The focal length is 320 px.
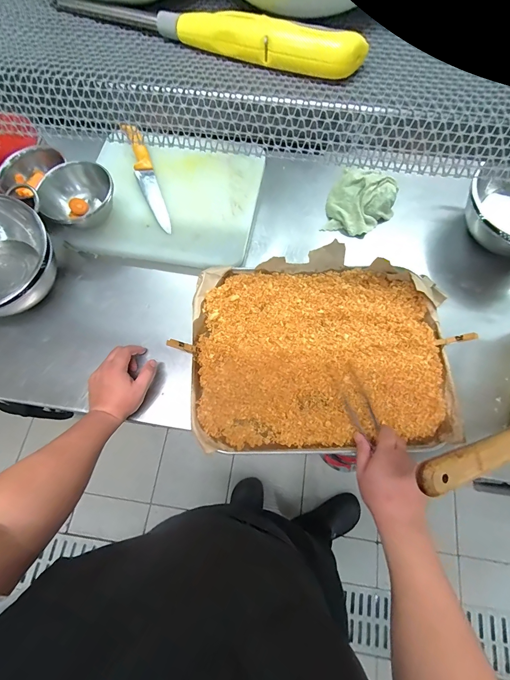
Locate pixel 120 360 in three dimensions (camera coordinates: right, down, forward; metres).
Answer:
(-0.238, 0.038, 0.563)

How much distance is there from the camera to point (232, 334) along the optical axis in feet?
2.06

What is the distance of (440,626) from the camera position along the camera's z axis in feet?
1.08

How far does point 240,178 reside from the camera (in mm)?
756

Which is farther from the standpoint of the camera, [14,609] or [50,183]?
[50,183]

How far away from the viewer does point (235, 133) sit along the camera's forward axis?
25.6 cm

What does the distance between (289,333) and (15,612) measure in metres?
0.51

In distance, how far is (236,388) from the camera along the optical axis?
1.906ft

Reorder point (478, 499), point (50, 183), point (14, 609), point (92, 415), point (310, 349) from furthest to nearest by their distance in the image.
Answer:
point (478, 499) > point (50, 183) > point (310, 349) > point (92, 415) > point (14, 609)

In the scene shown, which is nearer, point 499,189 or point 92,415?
point 92,415

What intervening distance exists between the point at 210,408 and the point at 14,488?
0.929 ft

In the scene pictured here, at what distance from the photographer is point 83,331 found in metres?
0.66

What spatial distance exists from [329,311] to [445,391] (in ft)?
0.85

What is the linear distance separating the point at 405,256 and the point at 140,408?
2.373 ft

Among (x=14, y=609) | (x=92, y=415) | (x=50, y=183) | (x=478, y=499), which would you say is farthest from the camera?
(x=478, y=499)

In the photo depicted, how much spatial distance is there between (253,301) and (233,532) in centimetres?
41.4

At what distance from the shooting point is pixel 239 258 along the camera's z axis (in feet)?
2.28

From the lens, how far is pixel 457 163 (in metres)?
0.24

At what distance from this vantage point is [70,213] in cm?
71.6

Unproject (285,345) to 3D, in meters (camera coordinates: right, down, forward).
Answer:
(0.060, 0.012, 0.610)

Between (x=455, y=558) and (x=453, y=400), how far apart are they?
1.22 metres

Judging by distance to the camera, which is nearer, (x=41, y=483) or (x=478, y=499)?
(x=41, y=483)

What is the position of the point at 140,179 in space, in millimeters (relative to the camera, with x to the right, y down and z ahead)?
(-267, -375, 747)
